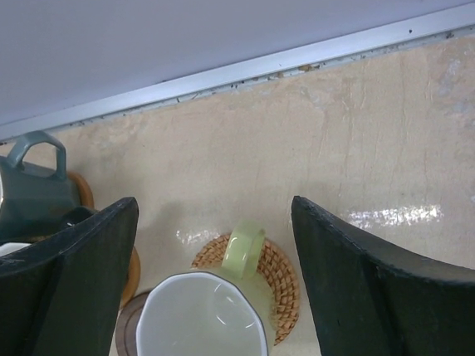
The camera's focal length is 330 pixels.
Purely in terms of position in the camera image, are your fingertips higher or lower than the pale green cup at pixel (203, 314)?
higher
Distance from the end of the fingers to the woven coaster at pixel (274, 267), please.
6.9 in
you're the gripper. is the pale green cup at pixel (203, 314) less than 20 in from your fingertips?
yes
